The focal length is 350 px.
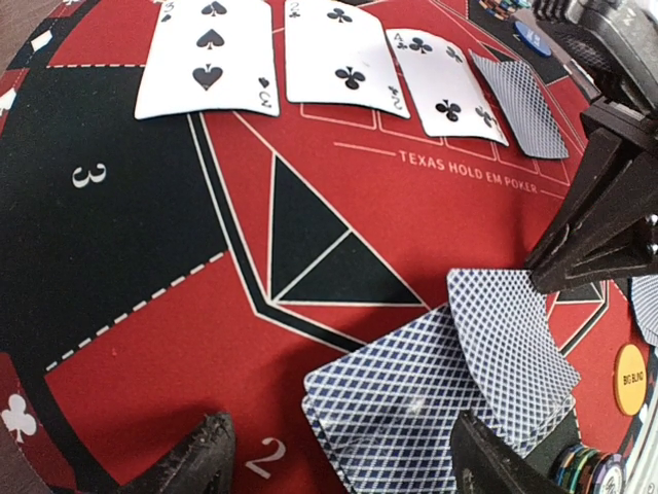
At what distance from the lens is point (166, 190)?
11.1 cm

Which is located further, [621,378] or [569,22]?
[621,378]

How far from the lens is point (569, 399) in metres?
0.112

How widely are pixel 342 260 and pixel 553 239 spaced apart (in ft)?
0.321

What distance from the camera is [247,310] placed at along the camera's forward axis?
0.109 m

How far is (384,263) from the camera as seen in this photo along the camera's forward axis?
0.130 metres

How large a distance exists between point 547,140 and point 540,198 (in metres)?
0.054

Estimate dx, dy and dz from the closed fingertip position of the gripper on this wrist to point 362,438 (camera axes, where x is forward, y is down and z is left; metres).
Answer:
(0.000, 0.002, -0.006)

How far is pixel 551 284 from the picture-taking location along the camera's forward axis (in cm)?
14.2

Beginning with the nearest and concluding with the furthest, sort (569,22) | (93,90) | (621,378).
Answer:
(569,22) < (93,90) < (621,378)

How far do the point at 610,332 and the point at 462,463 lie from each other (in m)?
0.164

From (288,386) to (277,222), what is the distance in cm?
5.6

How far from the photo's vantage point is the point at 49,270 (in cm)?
8.9

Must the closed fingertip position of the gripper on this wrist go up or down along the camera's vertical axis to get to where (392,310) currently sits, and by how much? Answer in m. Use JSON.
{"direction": "up", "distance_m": 0.033}

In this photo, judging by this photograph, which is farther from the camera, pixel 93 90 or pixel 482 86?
pixel 482 86

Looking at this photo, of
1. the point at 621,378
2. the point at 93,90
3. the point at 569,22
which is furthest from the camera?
the point at 621,378

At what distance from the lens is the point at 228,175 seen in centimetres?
12.1

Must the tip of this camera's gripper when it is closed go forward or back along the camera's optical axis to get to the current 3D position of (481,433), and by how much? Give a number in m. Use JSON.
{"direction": "back", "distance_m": 0.018}

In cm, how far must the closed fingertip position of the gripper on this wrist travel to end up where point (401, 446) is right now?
2.0

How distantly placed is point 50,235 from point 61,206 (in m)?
0.011

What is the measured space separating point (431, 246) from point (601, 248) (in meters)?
0.093

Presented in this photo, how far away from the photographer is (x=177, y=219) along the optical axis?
0.110m

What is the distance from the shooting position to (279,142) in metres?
0.131

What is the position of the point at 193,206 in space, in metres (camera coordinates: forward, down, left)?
(0.113, -0.018, 0.051)

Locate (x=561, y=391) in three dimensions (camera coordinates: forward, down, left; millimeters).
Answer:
(114, 54, -90)

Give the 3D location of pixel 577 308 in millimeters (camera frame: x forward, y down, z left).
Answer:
(164, 29, -136)
